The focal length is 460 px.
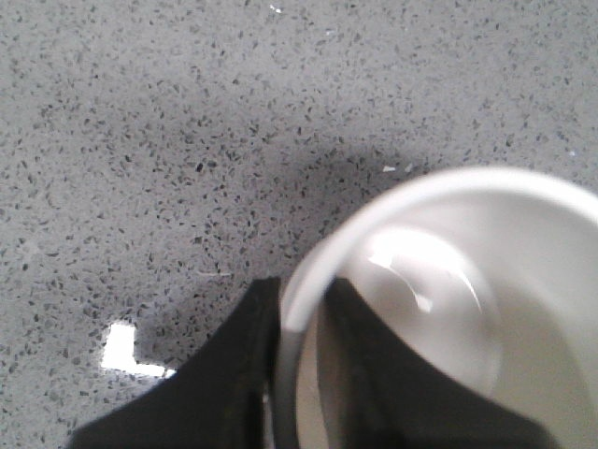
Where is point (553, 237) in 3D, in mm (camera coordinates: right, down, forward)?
(71, 9, 129)

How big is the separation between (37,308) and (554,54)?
230 mm

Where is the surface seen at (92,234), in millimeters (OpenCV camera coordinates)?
(-78, 11, 173)

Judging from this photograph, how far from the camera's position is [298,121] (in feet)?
0.606

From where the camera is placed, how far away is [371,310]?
0.099 m

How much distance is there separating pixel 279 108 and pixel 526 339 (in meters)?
0.123

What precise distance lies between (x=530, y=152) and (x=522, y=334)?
0.076 m

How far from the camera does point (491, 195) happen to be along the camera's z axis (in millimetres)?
117

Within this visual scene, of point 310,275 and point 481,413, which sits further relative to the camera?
point 310,275

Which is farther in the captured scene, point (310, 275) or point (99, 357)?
point (99, 357)

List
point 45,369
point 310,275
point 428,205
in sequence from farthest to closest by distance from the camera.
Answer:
point 45,369, point 428,205, point 310,275

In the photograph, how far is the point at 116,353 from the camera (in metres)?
0.168

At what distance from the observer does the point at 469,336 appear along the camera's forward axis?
0.174 meters

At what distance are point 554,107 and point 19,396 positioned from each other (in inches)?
9.29

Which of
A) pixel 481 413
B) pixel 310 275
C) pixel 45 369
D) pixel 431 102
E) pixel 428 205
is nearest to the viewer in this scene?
pixel 481 413

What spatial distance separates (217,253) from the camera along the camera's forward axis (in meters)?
0.175

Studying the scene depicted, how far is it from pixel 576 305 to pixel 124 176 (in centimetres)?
16.0

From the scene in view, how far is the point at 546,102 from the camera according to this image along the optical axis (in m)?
0.195

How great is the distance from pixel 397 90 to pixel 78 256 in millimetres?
141

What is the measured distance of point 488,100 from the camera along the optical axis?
19.3cm

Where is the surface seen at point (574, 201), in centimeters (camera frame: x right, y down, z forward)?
(6.6, -0.1, 11.0)

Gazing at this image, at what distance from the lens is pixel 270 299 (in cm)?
10.3
